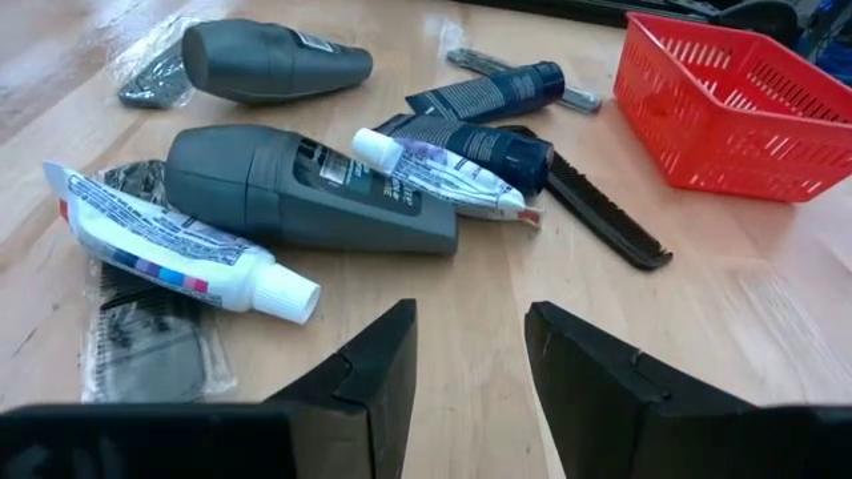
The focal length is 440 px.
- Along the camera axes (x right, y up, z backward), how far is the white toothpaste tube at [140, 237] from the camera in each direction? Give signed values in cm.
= [-9.7, 0.2, -14.5]
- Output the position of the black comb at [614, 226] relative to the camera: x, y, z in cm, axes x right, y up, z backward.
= [9.1, 0.9, -21.6]
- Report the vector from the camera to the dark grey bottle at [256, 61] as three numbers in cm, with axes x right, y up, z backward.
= [-9.3, 9.7, -23.0]
